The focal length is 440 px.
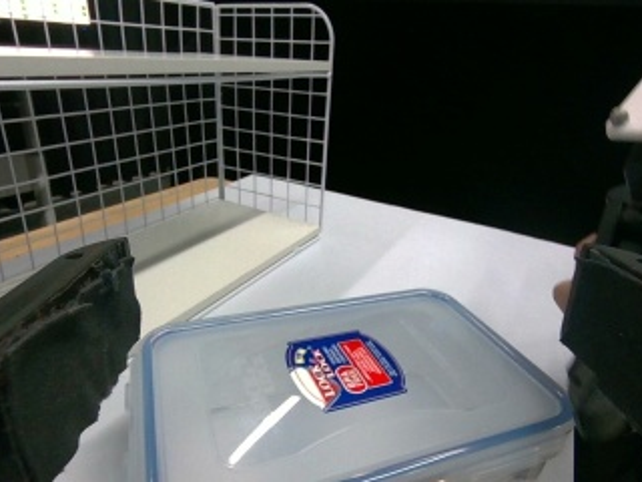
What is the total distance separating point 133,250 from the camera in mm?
445

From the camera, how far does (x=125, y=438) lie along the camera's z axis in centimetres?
24.5

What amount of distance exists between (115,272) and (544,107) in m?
0.845

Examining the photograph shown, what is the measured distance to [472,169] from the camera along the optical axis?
822mm

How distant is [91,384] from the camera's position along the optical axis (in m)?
0.074

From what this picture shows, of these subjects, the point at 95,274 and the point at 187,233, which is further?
the point at 187,233

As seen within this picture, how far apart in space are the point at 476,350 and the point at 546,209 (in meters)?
0.663

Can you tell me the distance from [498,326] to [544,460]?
18.2 centimetres

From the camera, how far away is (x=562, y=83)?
0.758 metres

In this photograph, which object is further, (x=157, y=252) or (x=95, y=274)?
(x=157, y=252)

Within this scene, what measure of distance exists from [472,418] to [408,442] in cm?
3.6

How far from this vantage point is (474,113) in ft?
2.617

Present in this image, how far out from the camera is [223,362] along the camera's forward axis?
21.8 centimetres

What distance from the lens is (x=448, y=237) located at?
1.837ft

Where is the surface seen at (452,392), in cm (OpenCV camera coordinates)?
(6.3, 7.3, 21.1)

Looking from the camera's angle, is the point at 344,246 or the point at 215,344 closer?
the point at 215,344

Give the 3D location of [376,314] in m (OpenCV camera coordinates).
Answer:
(0.033, 0.044, 0.264)

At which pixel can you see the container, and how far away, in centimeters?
[336,392], 20.4 centimeters
